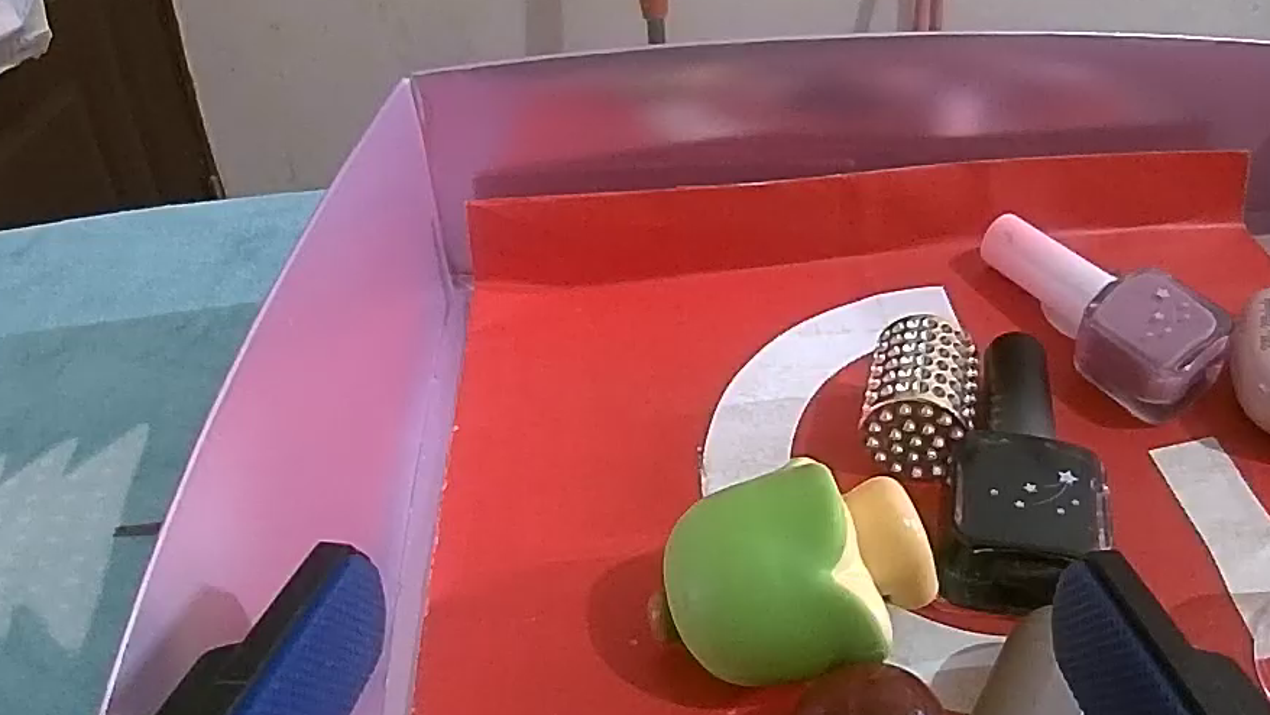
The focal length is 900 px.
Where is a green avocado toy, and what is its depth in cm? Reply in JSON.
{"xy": [780, 605], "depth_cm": 14.0}
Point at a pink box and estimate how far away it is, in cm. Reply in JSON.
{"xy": [288, 430], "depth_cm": 14.6}
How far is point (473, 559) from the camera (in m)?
0.18
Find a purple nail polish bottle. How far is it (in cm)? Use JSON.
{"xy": [1134, 343], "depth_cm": 20.8}
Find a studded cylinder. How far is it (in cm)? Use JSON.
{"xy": [917, 387], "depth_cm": 19.1}
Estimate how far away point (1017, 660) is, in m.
0.14
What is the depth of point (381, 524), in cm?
17.7
